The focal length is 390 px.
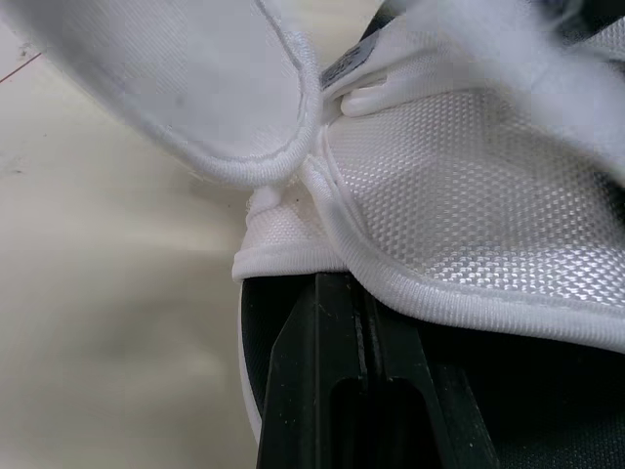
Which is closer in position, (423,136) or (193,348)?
(423,136)

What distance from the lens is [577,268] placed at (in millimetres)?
63

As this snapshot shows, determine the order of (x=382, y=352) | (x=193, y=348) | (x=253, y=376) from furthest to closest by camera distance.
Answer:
(x=193, y=348) > (x=253, y=376) > (x=382, y=352)

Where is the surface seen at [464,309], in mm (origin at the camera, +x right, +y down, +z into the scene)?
(24, 12, 61)

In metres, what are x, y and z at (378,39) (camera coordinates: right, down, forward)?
(0.015, -0.045, 0.088)

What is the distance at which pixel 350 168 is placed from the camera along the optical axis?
0.271ft

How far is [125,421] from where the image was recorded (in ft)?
0.364

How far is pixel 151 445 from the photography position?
0.106 meters

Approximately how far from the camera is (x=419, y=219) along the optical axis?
0.069 metres

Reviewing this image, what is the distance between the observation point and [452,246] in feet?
0.215

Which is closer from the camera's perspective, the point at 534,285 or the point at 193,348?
the point at 534,285

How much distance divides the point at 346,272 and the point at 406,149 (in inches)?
1.12

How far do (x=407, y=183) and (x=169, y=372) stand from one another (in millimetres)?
94

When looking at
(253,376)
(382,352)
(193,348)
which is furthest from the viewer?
(193,348)

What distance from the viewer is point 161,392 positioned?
116mm

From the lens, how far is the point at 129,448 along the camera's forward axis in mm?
106

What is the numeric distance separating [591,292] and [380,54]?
0.207ft

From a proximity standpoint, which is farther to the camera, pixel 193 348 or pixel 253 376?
pixel 193 348

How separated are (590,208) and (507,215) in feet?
0.046

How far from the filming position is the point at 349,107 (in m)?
0.091

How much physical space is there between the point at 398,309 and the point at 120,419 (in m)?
0.095

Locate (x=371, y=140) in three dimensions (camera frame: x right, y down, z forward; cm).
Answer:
(1.3, -2.1, 8.4)
